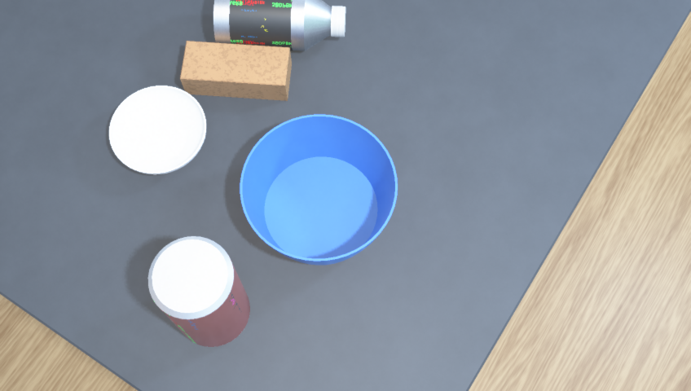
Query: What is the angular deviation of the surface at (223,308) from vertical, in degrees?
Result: 1°
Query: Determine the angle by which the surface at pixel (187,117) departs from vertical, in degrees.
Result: 57°
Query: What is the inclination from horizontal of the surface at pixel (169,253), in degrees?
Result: 1°
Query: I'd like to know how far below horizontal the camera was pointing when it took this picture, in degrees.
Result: 69°
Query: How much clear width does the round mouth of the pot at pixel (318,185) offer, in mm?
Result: 134 mm
